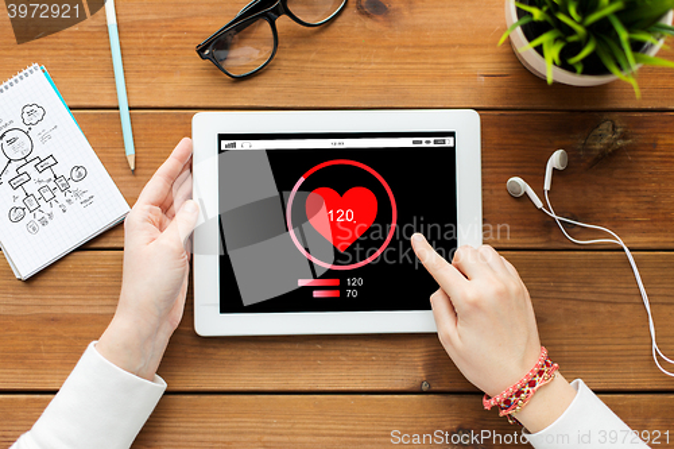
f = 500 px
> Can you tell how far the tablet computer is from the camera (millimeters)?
I'd estimate 410 millimetres.
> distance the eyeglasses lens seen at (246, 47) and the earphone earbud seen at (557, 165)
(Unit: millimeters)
My estimate is 279 millimetres.
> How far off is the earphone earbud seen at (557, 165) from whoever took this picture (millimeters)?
That's 412 millimetres.
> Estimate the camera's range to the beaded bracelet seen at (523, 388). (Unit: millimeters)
The camera is 371 millimetres from the beaded bracelet seen at (523, 388).
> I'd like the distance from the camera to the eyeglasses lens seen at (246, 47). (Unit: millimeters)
I'd say 421 millimetres.
